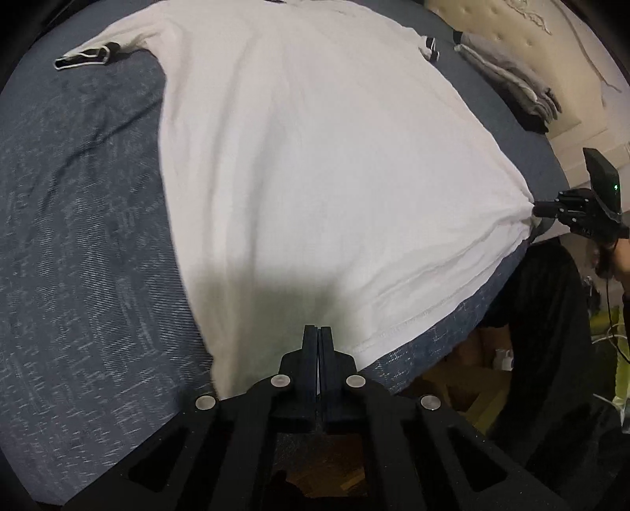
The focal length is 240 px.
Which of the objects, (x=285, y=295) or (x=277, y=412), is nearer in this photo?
(x=277, y=412)

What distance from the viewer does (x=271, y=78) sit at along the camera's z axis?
0.171m

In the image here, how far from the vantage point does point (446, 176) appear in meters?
0.210

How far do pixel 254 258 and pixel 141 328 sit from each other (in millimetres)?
83

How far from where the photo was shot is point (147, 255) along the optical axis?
0.407 ft

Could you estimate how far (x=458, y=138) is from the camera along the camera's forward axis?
0.243 metres

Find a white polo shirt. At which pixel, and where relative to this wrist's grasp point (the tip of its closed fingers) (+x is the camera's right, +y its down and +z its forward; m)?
(315,157), offset (0.000, -0.117, 0.037)

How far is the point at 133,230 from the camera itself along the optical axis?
0.124m

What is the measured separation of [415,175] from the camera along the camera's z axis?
19.5cm

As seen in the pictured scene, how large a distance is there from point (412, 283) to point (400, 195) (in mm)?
72

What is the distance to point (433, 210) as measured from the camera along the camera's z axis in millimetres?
191

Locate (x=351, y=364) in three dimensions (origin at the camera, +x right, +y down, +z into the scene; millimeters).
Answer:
(14, 38, 90)

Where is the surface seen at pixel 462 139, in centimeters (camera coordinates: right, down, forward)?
(19.6, -17.0, 24.5)

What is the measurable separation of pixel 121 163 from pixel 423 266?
25.0 cm

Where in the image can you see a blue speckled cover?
[79,235]

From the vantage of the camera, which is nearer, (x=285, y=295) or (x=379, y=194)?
(x=285, y=295)

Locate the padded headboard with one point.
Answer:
[512, 23]

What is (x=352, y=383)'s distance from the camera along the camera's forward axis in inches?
2.96

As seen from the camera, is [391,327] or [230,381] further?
[391,327]

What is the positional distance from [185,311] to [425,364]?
0.575 feet
